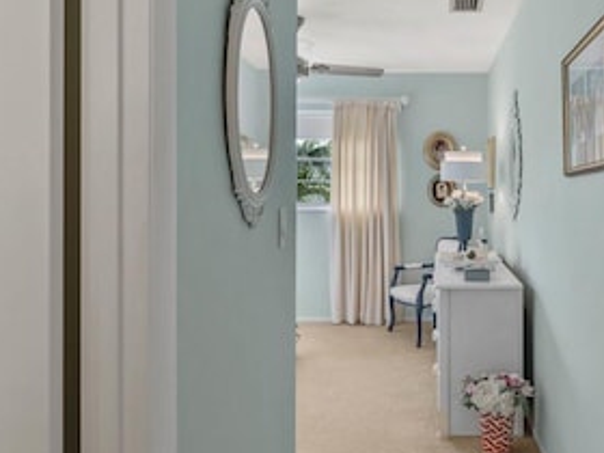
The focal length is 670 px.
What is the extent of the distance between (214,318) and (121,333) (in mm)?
345

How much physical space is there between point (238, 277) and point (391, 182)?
4874 mm

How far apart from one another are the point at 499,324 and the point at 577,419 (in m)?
1.12

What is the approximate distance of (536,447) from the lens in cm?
328

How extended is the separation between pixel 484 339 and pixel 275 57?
7.00 ft

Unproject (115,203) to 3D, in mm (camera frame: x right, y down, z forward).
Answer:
(-301, -40, 1208)

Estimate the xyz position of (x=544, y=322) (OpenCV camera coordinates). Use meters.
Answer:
(1.20, 0.48, 3.14)

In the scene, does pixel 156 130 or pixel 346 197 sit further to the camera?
pixel 346 197

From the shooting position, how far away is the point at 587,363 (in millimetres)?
2231

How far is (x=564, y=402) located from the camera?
2645 millimetres

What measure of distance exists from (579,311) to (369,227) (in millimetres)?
4150

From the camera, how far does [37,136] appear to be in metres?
1.18

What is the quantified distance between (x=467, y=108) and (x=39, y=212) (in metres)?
5.74

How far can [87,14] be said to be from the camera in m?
1.20

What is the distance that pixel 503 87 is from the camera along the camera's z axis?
192 inches

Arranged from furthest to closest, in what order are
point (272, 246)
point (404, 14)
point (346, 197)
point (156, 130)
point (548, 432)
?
1. point (346, 197)
2. point (404, 14)
3. point (548, 432)
4. point (272, 246)
5. point (156, 130)

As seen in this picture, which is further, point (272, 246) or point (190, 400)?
point (272, 246)

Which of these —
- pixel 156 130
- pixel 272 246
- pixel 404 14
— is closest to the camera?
pixel 156 130

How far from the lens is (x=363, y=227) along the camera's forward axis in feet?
21.3

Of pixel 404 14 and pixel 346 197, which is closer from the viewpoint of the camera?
pixel 404 14

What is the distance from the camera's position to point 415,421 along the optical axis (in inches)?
149

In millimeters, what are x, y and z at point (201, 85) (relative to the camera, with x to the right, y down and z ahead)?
(-198, -298, 1458)

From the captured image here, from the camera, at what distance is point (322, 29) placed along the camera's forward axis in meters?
4.75
